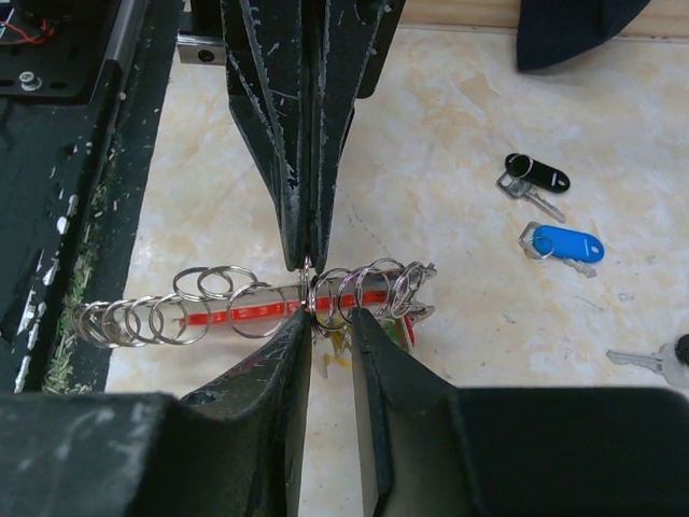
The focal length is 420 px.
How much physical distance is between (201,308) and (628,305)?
25.6 cm

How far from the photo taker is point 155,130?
319 mm

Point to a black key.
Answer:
(535,173)

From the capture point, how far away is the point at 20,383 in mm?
222

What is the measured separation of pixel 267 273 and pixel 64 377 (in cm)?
12.9

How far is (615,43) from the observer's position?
37.4cm

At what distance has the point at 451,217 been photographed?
0.285 metres

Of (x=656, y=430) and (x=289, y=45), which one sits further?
(x=289, y=45)

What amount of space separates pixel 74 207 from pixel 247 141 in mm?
172

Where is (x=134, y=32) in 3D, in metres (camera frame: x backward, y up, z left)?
(-0.353, 0.194, 0.178)

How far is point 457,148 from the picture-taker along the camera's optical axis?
0.310 metres

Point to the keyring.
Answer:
(242, 312)

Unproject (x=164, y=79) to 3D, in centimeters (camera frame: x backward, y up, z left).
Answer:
(-33.7, 14.7, 14.5)

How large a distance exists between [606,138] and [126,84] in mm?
383

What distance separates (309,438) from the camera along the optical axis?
0.220 metres

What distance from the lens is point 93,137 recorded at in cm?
29.2

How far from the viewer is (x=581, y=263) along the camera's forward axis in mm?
275

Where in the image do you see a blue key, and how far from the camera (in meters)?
[565,243], 0.275 meters

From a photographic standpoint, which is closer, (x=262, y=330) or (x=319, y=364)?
(x=262, y=330)

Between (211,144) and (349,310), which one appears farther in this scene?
(211,144)
